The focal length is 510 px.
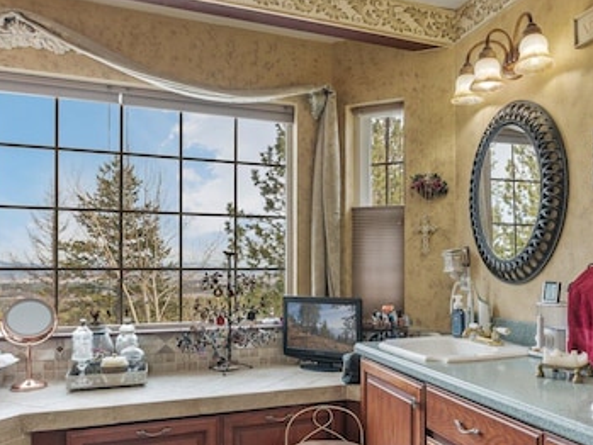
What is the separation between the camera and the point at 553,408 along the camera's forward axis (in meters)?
1.26

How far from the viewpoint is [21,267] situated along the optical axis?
9.67 feet

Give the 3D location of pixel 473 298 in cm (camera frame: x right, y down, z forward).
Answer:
(94, 40, 258)

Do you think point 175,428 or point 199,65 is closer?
point 175,428

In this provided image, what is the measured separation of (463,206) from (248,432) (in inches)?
65.2

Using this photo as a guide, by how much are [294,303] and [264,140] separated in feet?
3.53

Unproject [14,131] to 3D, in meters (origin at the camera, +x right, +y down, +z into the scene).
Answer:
(-1.47, -0.46, 3.02)

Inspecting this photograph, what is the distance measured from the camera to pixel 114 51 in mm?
3037

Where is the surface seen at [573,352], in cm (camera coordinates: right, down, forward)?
(99, 46, 168)

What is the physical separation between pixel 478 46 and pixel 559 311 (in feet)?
5.12

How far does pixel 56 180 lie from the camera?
303 cm

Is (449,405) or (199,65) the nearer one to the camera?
(449,405)

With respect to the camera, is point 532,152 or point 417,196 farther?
point 417,196

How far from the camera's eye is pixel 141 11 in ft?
10.1

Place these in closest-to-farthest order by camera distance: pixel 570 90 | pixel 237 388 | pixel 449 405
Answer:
pixel 449 405 → pixel 570 90 → pixel 237 388

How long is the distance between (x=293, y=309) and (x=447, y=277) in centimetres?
92

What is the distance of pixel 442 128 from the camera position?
2943 mm

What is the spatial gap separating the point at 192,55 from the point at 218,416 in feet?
6.66

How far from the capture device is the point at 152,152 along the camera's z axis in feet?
10.4

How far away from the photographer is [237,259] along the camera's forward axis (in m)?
3.24

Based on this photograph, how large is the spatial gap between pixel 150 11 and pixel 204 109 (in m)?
0.57

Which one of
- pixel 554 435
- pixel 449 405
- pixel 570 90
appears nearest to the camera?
pixel 554 435

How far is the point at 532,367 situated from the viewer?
179cm
